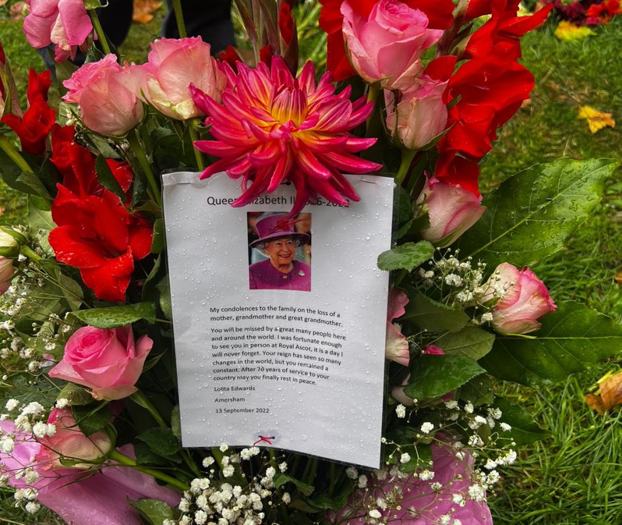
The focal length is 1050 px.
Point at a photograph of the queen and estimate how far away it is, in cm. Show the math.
Position in the image: (279, 253)
Opposite edges: (276, 213), (282, 289)
Size in the image = √((282 − 276)² + (289 − 213)²) = 76 px
Actual size ≈ 5.2 cm
Depth = focal length × actual size ÷ size in the image = 1050 × 5.2 ÷ 76 = 71.8 cm
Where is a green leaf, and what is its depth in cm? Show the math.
Position in the image: (536, 211)
Opposite edges: (461, 254), (615, 161)
Size in the image = √((615 − 461)² + (254 − 161)²) = 180 px
Actual size ≈ 13.5 cm
Depth = focal length × actual size ÷ size in the image = 1050 × 13.5 ÷ 180 = 78.8 cm
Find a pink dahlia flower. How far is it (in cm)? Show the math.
Position in the image: (284, 133)
Opposite edges: (195, 101), (379, 164)
Size in the image = √((379 − 195)² + (164 − 101)²) = 194 px
Actual size ≈ 12.1 cm
Depth = focal length × actual size ÷ size in the image = 1050 × 12.1 ÷ 194 = 65.5 cm
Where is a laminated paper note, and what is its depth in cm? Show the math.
Position in the image: (280, 316)
Opposite edges: (238, 182), (310, 453)
Size in the image = √((310 − 238)² + (453 − 182)²) = 280 px
Actual size ≈ 19.5 cm
Depth = focal length × actual size ÷ size in the image = 1050 × 19.5 ÷ 280 = 73.1 cm
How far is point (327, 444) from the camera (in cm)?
77.0
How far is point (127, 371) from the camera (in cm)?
70.7
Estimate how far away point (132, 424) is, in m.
0.81
